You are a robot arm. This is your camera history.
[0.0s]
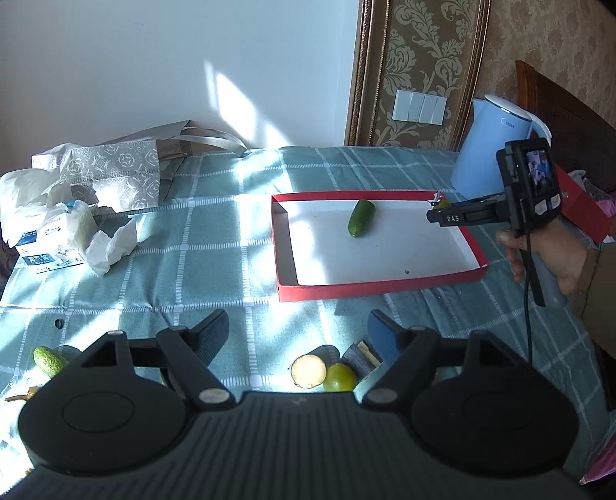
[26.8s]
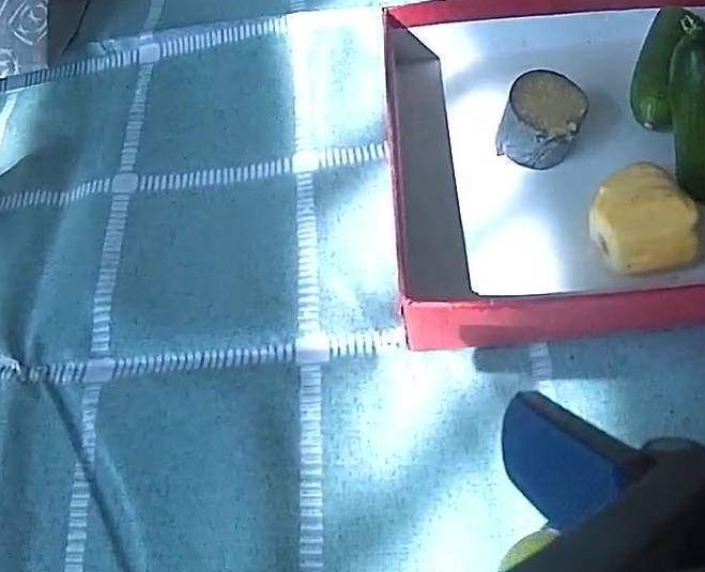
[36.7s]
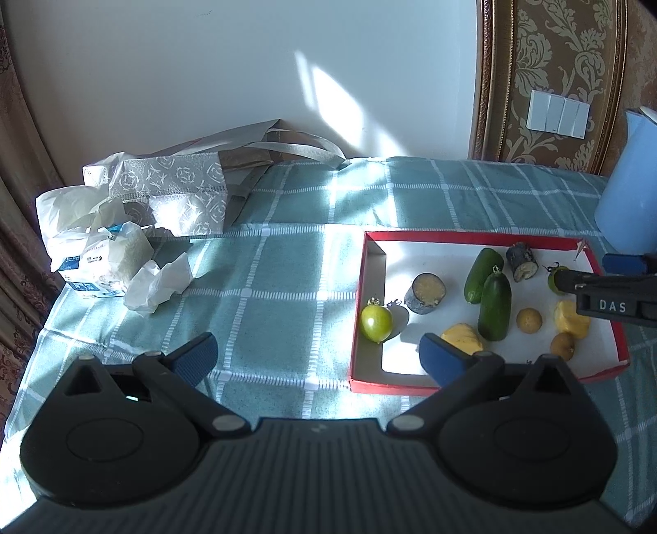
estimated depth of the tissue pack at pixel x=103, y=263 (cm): 33.2
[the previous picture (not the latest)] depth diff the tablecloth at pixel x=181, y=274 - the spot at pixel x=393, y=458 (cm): 5.7
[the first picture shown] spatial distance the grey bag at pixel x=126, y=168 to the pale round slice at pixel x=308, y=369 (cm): 43.7
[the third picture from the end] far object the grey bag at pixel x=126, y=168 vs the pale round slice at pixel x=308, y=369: grey bag
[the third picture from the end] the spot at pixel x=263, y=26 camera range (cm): 54.9
